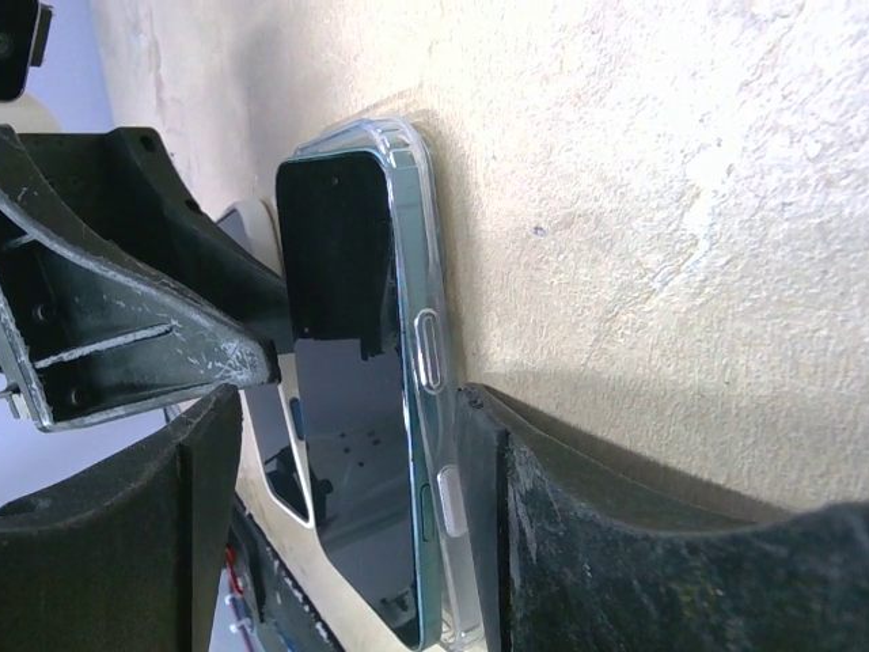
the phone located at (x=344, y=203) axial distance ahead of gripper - 4.2 centimeters
